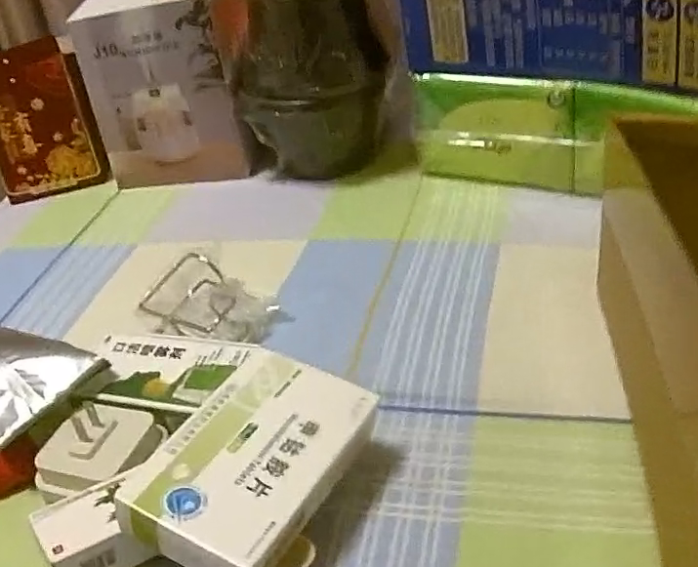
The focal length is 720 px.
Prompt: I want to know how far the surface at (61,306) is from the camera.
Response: 21.1 inches.

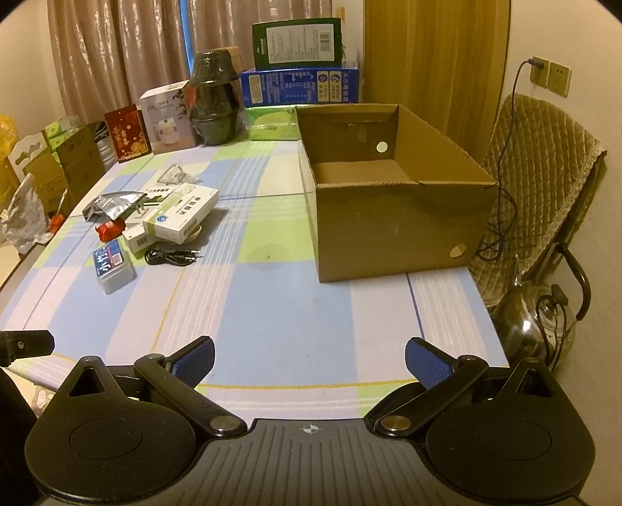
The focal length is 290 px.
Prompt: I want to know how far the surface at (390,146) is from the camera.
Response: 22.4 inches.

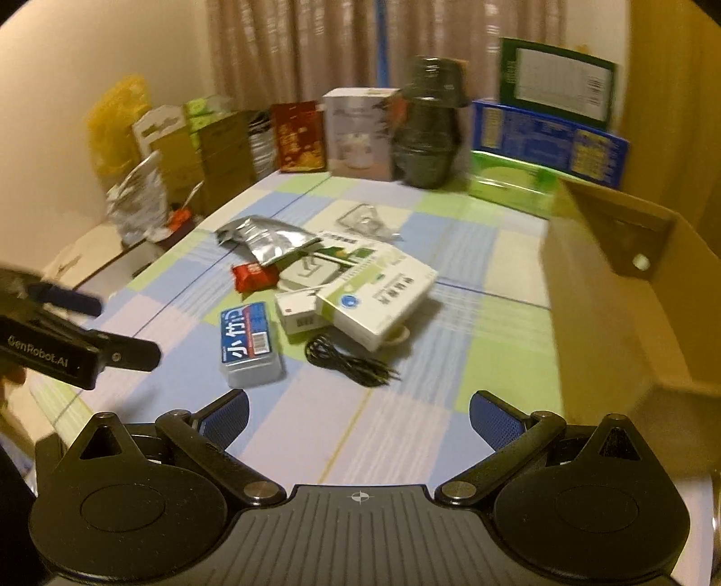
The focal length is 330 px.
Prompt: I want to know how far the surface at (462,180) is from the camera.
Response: 25.7 inches.

